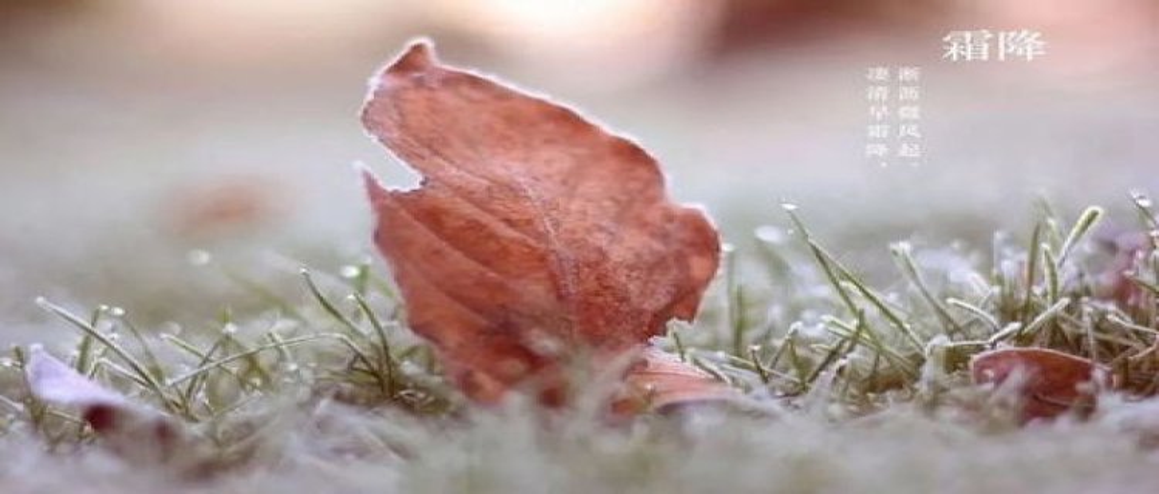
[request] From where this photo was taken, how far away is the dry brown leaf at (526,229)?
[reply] 40.2 cm.
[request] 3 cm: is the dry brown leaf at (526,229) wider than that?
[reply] Yes.
